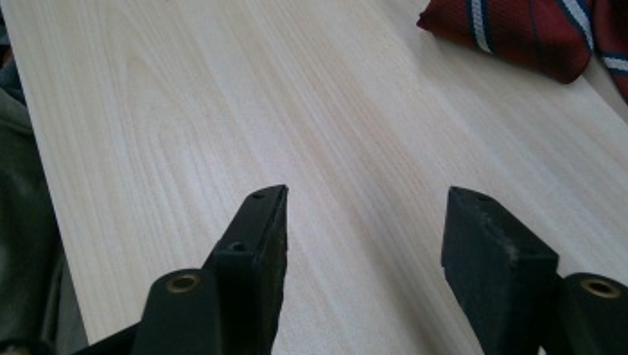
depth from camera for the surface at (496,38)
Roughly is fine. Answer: roughly 0.14 m
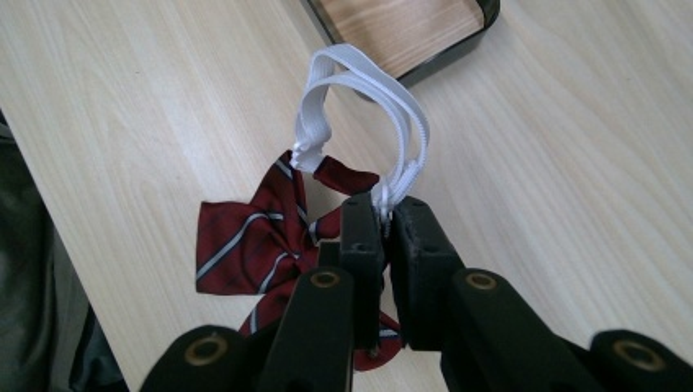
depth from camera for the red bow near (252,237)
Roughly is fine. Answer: roughly 0.21 m
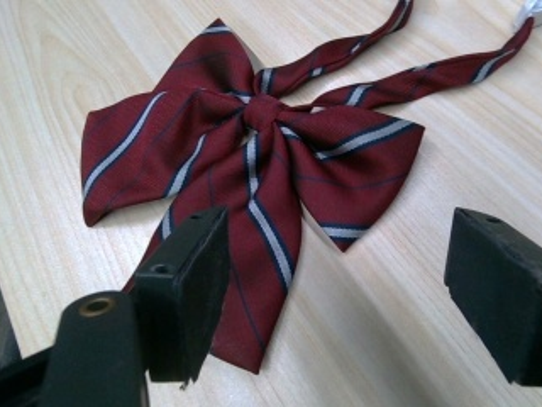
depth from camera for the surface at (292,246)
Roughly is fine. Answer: roughly 0.14 m
